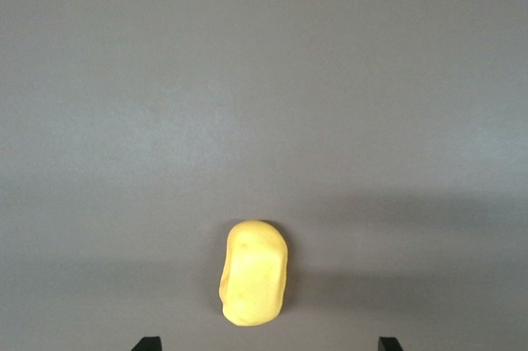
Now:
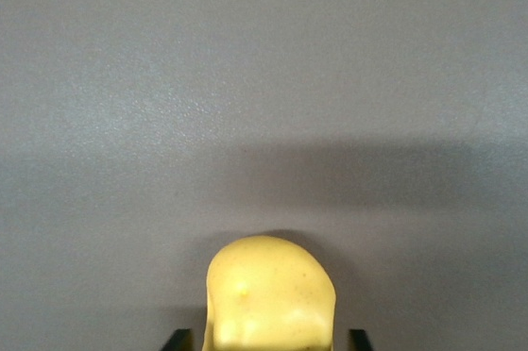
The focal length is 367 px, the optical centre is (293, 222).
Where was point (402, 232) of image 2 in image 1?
[332, 230]
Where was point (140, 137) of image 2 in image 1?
[207, 175]
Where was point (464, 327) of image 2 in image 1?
[363, 282]
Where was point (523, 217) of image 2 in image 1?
[393, 227]
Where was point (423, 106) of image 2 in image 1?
[344, 170]
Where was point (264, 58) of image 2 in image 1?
[270, 143]
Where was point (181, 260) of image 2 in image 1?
[221, 237]
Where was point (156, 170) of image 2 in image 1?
[213, 191]
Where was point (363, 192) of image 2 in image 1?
[313, 209]
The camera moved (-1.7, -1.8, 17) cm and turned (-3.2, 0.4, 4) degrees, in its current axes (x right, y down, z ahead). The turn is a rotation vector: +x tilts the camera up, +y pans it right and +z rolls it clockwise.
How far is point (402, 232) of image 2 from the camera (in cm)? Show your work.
In image 1: (332, 230)
Lens distortion: small
Without the rotation = (332, 230) rotated by (3.2, -0.4, -4) degrees = (329, 207)
Parallax in x = 329 - 402 = -73 px
Pixels from centre = 329 - 293 = 36 px
Depth = (focal length * move right - pixels from centre * move ahead) / parallax = (367 * (-1.7) - 36 * 17) / (-73) = (-623.9 - 612) / (-73) = -1235.9 / (-73) = 16.9 cm
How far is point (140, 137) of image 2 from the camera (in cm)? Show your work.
In image 1: (207, 175)
Lens distortion: small
Without the rotation = (207, 175) rotated by (3.2, -0.4, -4) degrees = (200, 160)
Parallax in x = 200 - 140 = 60 px
Pixels from centre = 200 - 293 = -93 px
Depth = (focal length * move right - pixels from centre * move ahead) / parallax = (367 * (-1.7) - (-93) * 17) / 60 = (-623.9 - (-1581)) / 60 = 957.1 / 60 = 16.0 cm
